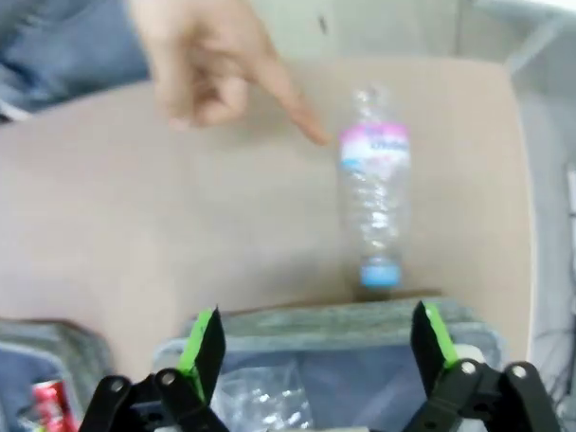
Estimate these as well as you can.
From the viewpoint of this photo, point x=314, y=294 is 31.0 cm away.
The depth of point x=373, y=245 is 29.6 cm.
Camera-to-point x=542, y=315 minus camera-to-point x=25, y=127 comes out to 75.7 cm.
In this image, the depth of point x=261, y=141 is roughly 32.6 cm.
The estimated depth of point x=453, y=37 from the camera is 123.8 cm.
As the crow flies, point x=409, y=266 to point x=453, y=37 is 137.4 cm.
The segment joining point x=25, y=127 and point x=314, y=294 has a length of 42.0 cm.
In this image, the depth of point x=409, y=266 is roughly 30.5 cm.
